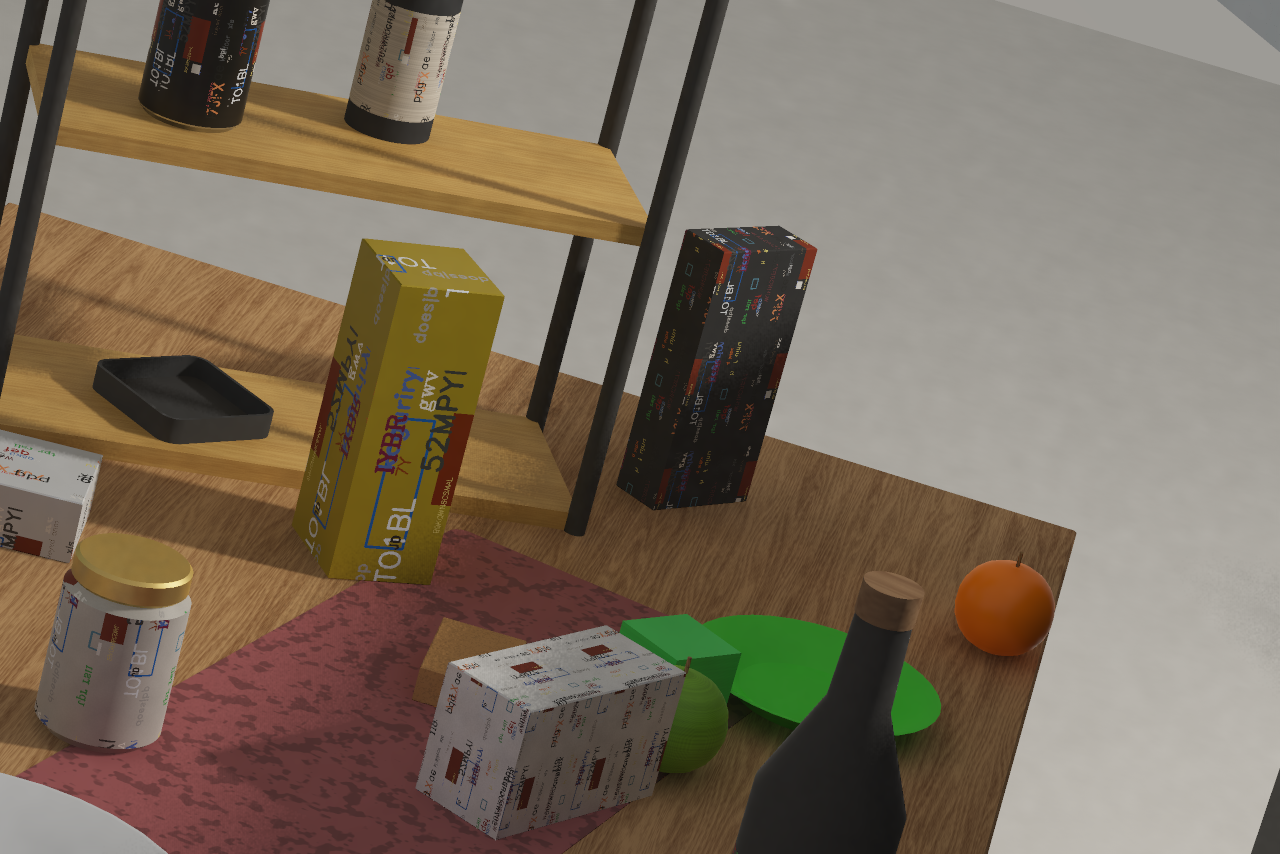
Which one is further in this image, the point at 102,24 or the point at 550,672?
the point at 102,24

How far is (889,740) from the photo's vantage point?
2148 mm

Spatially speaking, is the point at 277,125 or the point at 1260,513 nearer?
the point at 277,125

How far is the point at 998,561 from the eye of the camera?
113.54 inches

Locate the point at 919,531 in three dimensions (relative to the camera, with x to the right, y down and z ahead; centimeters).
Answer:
(19.1, 7.1, 306.2)

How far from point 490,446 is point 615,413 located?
0.434ft

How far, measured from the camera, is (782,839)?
2144 millimetres

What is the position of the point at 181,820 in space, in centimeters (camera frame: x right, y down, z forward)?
(-24.4, 20.9, 238.8)

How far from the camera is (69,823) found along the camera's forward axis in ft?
7.588

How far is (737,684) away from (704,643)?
83 mm

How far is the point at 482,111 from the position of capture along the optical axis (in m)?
5.802

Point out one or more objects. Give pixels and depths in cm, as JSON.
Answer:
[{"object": "box", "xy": [716, 366], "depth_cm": 295.1}]

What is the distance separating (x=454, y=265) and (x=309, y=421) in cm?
25.2

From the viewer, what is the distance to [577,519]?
2.894 m

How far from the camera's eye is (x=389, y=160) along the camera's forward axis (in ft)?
9.269

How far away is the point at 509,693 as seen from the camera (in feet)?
8.028

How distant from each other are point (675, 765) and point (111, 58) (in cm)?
63.5

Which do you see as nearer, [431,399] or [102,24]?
[431,399]
